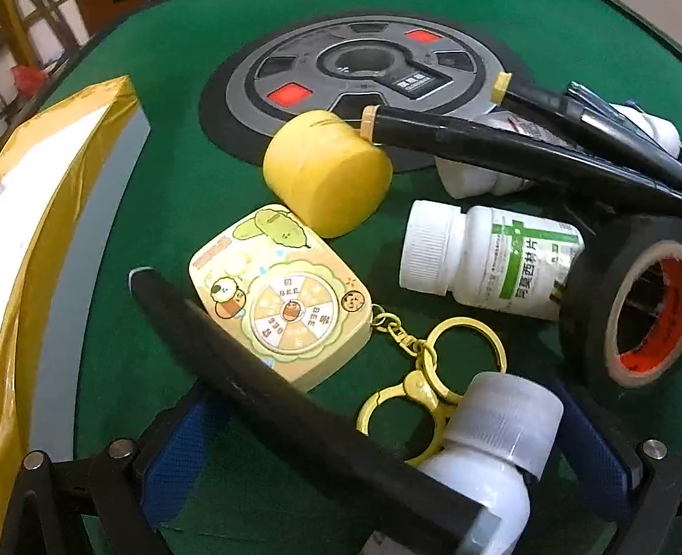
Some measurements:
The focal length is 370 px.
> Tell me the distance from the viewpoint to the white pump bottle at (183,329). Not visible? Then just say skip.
skip
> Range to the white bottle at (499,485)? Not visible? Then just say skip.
Roughly 70 millimeters from the viewpoint.
